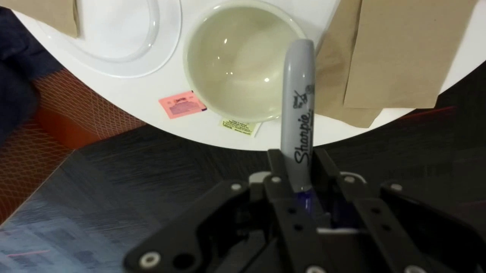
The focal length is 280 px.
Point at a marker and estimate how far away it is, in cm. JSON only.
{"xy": [299, 72], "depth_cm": 15.2}
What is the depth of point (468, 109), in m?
1.156
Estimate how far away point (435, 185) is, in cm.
144.9
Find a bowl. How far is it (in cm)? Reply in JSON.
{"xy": [242, 36], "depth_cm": 31.8}
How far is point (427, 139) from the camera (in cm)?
128.2
